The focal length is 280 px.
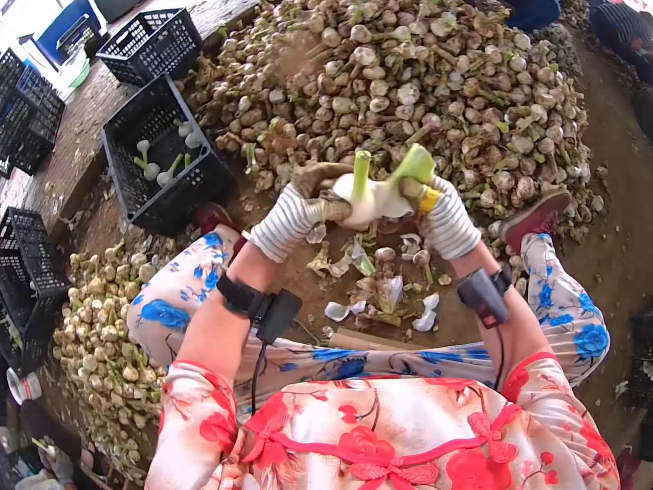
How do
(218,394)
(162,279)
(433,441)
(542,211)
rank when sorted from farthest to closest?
(542,211) > (162,279) > (218,394) > (433,441)

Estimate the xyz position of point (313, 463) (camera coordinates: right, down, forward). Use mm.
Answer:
(-12, 159, 156)

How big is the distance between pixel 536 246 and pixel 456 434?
20.95 inches

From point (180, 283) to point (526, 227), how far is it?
2.514 ft

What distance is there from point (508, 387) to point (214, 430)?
31.7 cm

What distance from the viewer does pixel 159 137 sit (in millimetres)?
812

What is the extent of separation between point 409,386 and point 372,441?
0.075 meters

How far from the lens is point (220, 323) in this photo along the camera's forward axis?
0.943 ft

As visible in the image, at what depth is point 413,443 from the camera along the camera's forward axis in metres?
0.178

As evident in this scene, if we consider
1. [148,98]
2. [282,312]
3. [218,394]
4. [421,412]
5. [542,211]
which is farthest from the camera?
[148,98]

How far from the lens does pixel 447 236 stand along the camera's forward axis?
30.6 centimetres

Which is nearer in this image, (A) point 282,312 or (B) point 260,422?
(B) point 260,422

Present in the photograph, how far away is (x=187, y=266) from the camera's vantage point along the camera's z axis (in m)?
0.480

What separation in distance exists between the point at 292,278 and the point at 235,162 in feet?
1.320

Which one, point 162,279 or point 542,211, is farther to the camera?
point 542,211

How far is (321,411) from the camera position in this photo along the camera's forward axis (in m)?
0.215

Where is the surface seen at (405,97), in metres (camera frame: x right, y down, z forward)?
(0.200, -0.381, 0.620)

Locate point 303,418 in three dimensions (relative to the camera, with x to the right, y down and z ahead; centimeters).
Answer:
(-2.2, 15.3, 21.1)

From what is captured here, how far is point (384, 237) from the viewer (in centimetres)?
73.2

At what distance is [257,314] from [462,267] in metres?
0.261

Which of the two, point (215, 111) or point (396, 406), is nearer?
point (396, 406)

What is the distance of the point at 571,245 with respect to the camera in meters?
0.616

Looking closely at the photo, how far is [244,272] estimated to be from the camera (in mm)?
311
